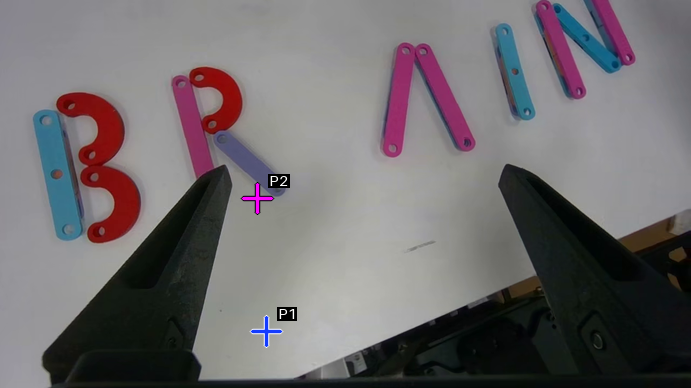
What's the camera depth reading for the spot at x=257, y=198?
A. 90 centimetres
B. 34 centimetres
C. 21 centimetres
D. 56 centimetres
B. 34 centimetres
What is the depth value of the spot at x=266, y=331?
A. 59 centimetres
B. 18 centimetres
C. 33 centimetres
C. 33 centimetres
